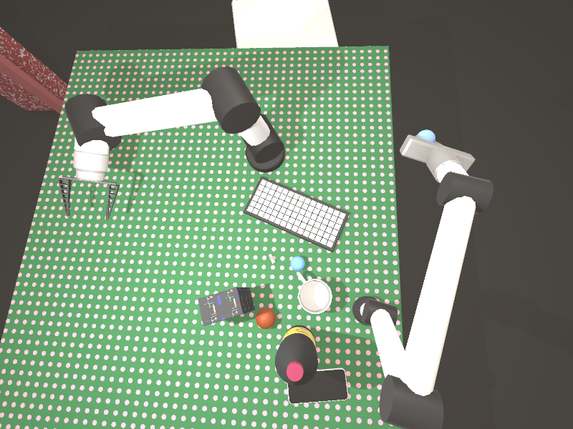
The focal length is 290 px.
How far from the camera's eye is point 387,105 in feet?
3.238

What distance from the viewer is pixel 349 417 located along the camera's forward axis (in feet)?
2.527

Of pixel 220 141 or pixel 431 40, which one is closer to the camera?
pixel 220 141

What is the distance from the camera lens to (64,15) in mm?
2027

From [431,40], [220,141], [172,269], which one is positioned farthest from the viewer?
[431,40]

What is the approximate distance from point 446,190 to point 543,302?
53.94 inches

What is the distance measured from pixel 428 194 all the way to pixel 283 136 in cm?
95.8

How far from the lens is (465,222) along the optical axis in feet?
1.528

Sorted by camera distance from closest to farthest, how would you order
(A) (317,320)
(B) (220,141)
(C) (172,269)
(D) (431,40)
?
(A) (317,320), (C) (172,269), (B) (220,141), (D) (431,40)

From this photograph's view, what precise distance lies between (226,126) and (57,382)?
2.867 ft

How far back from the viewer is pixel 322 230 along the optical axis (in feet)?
2.896

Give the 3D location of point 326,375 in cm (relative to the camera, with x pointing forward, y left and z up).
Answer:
(79.1, -10.7, -43.3)

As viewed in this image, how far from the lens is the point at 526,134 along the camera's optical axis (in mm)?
1594

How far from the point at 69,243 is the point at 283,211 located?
27.35 inches

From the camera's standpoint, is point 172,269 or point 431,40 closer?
point 172,269

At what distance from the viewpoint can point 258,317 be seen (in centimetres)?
79.7

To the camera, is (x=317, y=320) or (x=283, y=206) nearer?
(x=317, y=320)

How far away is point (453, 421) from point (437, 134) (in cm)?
140.4

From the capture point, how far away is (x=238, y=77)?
639 mm

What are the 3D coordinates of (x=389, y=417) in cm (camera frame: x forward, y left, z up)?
(37.9, -13.3, -26.3)

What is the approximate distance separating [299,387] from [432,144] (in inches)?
27.19

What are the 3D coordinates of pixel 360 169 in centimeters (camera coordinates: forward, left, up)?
(93.8, -23.7, 14.5)

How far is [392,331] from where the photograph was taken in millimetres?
562
